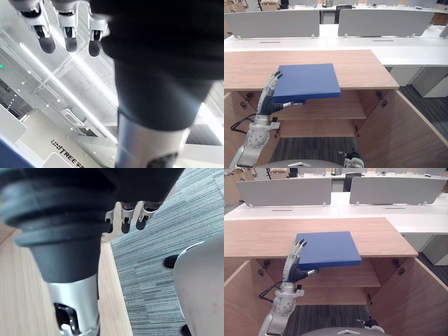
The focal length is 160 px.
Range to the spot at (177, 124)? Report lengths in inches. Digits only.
2.4
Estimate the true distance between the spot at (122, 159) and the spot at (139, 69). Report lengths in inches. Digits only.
2.4
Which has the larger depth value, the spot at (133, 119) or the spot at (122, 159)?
spot at (122, 159)
